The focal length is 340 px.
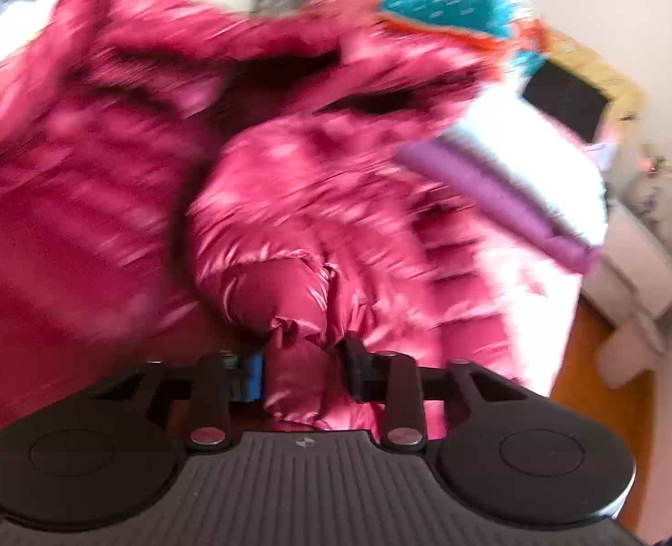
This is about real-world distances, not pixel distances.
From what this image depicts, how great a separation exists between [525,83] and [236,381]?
4.406 ft

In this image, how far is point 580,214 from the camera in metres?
0.285

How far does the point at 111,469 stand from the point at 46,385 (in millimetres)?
111

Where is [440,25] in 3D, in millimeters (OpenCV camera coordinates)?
(382, -870, 911)

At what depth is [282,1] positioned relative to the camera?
1.778m

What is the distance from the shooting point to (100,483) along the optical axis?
0.122 feet

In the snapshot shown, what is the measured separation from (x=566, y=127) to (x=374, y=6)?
0.950 m

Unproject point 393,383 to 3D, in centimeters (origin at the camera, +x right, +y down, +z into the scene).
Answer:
(1.5, 2.8, 8.2)

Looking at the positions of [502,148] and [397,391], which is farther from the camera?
[502,148]

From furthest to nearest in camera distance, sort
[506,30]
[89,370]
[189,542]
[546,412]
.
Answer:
1. [506,30]
2. [89,370]
3. [546,412]
4. [189,542]

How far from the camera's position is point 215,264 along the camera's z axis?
130mm

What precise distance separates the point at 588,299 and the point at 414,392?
4.820 feet

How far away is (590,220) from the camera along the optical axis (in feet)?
0.930

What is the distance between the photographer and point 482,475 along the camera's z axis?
4.6 cm

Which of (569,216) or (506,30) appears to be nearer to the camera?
(569,216)

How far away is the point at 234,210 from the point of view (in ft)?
0.466

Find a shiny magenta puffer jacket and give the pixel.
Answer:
(282, 206)

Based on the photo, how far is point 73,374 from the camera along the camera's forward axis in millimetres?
112
